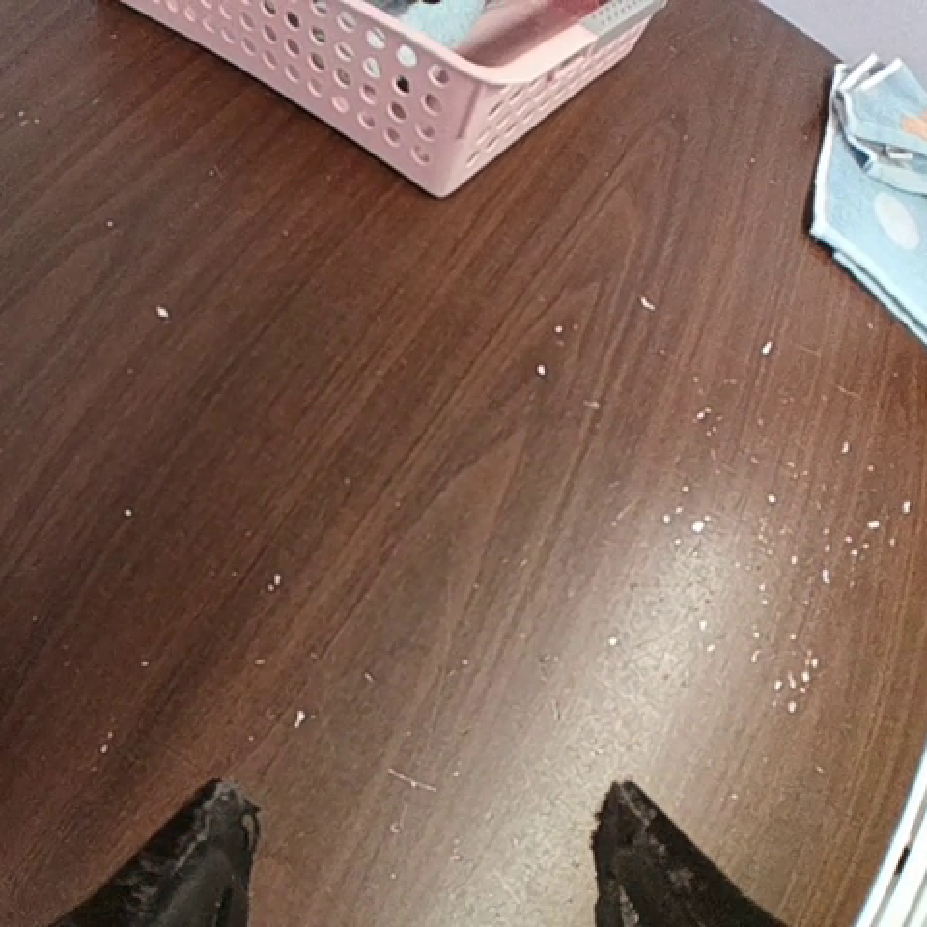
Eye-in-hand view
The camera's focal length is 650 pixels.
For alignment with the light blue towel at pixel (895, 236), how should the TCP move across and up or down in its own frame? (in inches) Go 12 inches to the right and 4 inches up.
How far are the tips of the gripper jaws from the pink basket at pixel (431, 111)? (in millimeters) Looks like 238 millimeters.
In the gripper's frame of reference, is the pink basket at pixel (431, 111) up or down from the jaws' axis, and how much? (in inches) The gripper's vertical error to the pink basket at pixel (431, 111), expressed in its own frame, is 5 inches up.
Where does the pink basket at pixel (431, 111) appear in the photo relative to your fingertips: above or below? In the photo, the pink basket at pixel (431, 111) is above the fingertips.
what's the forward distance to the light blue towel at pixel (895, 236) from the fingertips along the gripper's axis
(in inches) About 12 inches.
